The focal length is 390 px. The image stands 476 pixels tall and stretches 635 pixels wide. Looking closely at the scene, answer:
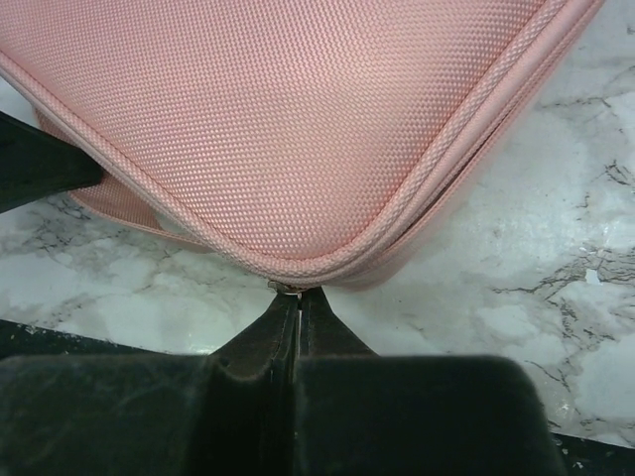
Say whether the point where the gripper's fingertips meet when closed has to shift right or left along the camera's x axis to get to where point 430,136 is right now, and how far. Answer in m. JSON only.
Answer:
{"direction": "right", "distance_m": 0.039}

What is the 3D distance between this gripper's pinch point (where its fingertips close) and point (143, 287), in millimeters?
124

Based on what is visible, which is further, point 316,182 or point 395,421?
point 316,182

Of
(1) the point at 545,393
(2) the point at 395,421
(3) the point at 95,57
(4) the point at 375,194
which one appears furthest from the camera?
(1) the point at 545,393

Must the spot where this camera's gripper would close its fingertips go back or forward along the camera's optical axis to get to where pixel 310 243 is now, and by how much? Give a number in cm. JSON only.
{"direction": "back", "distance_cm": 3.5}

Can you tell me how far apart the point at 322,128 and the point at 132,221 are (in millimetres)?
132

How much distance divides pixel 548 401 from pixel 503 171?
110 millimetres

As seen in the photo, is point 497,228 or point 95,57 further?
point 497,228

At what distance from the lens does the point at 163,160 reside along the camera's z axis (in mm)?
126

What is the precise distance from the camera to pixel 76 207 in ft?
0.80

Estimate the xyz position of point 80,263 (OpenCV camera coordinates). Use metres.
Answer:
(-0.147, 0.014, 0.236)

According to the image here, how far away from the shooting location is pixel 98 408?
3.2cm

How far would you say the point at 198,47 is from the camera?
13.1 centimetres

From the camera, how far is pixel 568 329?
178 mm

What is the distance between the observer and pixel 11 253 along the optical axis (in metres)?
0.25

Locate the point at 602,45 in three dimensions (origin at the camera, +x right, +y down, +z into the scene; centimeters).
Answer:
(14.0, -9.7, 19.1)

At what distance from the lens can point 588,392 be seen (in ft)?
0.57

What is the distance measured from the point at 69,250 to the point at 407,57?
8.93 inches

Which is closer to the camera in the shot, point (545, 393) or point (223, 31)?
point (223, 31)

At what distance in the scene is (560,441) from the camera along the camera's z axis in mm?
174

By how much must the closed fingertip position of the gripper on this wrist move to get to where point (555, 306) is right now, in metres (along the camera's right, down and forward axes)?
(0.116, 0.012, 0.032)

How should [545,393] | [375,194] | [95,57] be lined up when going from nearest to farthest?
[375,194]
[95,57]
[545,393]

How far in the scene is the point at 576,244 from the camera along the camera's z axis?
0.597 feet

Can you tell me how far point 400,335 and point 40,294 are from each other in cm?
22.0

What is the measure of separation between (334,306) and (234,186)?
0.10 metres

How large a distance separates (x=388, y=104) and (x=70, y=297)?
0.728 ft

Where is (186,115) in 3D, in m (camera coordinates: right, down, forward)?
(-0.044, -0.041, 0.127)
